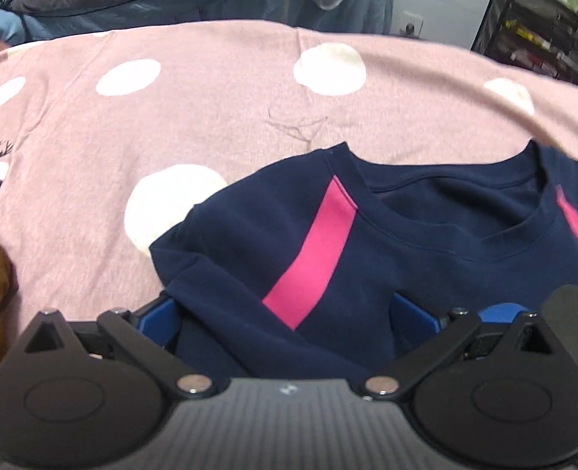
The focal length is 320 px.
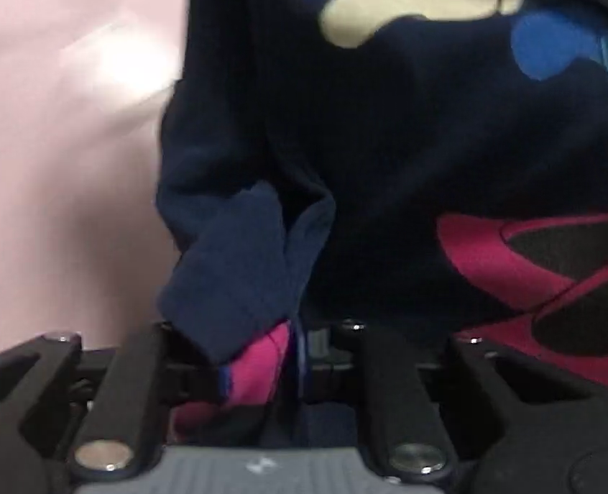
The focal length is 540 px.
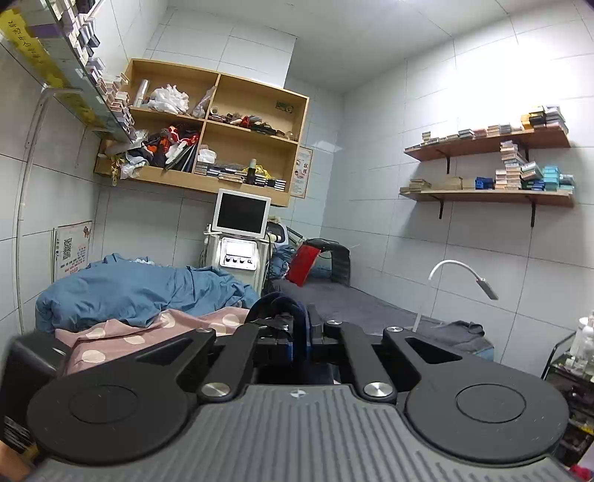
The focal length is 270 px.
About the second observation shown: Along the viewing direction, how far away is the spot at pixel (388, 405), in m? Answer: approximately 0.076 metres
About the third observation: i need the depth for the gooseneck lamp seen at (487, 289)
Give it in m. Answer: approximately 1.030 metres
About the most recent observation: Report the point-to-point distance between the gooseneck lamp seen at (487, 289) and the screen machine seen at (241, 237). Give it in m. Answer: approximately 1.447 metres
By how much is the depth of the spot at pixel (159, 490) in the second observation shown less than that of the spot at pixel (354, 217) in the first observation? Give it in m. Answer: 0.098 metres
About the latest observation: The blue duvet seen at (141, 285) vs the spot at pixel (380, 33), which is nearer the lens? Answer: the blue duvet seen at (141, 285)
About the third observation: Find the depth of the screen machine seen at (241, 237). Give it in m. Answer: approximately 1.764 metres
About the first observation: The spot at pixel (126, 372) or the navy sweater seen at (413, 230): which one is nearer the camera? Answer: the spot at pixel (126, 372)
